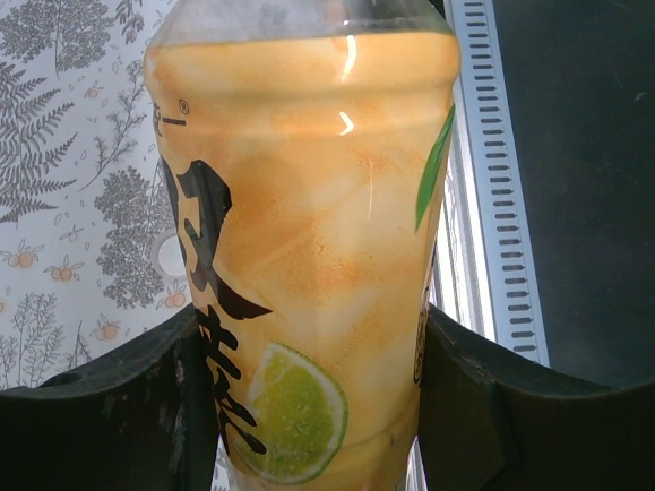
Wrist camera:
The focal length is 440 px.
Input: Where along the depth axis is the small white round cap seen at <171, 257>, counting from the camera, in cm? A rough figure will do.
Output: I'd estimate 36 cm.
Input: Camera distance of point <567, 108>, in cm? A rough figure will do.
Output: Looks like 41 cm.
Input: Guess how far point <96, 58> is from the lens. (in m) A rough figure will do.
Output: Maybe 0.39 m.
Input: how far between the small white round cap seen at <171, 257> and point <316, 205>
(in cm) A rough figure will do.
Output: Roughly 32 cm in a straight line.
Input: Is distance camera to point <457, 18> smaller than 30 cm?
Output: no
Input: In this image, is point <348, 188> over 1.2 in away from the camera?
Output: yes
